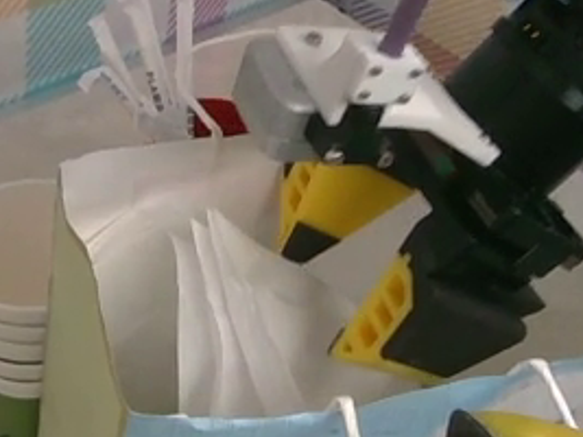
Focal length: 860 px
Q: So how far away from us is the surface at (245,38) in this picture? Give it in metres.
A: 0.899
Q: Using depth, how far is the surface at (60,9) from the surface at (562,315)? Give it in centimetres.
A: 54.5
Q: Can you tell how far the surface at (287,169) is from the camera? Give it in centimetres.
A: 37.9
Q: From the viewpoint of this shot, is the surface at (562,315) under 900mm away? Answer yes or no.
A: yes
